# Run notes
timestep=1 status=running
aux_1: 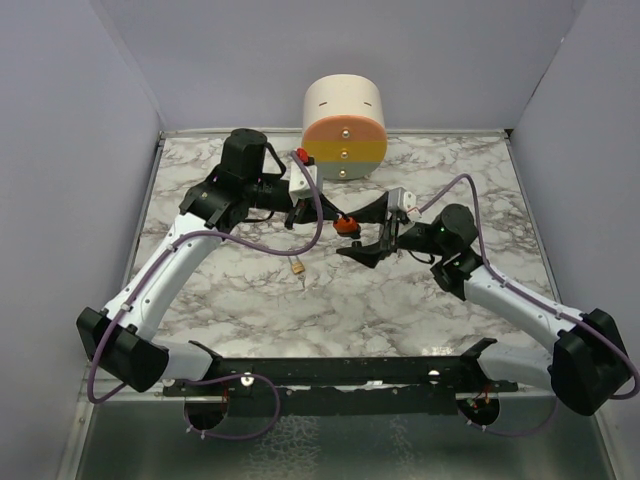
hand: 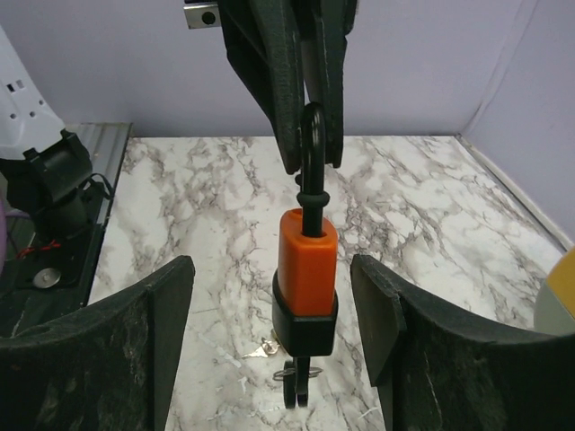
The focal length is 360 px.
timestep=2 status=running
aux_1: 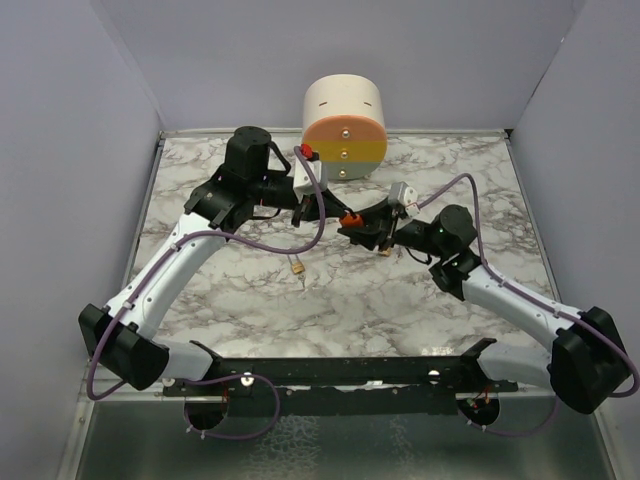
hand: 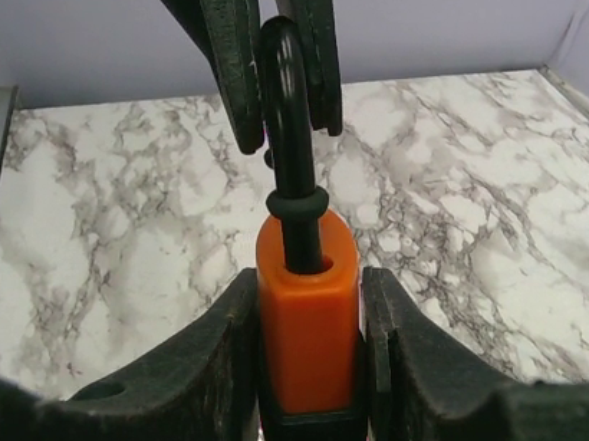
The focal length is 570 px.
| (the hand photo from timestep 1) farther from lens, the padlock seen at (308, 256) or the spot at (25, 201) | The spot at (25, 201) |
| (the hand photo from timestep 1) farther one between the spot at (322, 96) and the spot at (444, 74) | The spot at (444, 74) |
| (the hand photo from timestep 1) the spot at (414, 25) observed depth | 0.65 m |
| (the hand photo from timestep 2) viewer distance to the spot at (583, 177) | 0.63 m |
